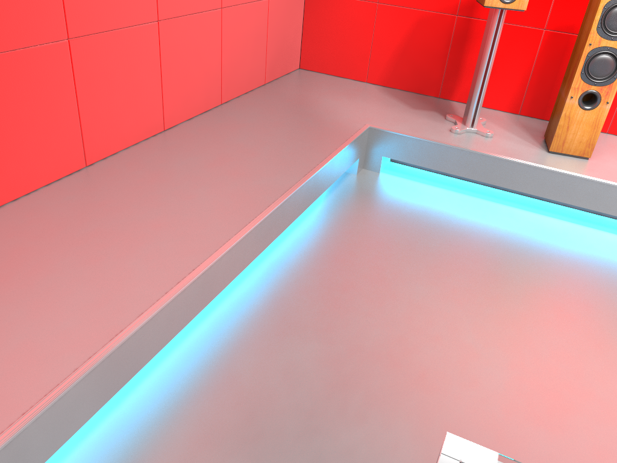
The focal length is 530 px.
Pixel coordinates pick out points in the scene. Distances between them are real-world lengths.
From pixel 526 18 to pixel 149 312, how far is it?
2.71 m

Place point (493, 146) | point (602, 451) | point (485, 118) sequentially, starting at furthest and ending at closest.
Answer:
point (485, 118), point (493, 146), point (602, 451)

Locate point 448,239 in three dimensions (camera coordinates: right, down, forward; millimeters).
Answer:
(635, 37, 2422)

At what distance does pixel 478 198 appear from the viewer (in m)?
2.81

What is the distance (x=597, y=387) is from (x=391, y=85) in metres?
2.36

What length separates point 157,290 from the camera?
1542mm

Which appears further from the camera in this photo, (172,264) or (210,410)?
(172,264)

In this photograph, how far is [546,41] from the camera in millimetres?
3040

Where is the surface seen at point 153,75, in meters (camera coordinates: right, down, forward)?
(-0.69, -0.69, 2.38)

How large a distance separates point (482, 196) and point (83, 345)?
2.16 m

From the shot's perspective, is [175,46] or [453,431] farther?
[175,46]

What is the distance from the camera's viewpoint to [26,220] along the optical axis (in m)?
1.79

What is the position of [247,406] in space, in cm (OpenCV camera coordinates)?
(-18, 50, 153)

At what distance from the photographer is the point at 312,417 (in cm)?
151

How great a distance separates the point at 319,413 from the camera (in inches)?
60.1

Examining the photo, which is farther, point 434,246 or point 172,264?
point 434,246

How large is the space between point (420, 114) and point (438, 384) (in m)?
1.89

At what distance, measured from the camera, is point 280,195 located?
6.91 ft

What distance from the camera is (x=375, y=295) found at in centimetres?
202

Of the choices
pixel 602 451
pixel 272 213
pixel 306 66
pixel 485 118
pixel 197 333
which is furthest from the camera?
pixel 306 66

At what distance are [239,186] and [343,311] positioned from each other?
2.15ft

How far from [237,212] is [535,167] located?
5.02 feet

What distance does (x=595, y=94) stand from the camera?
8.43ft
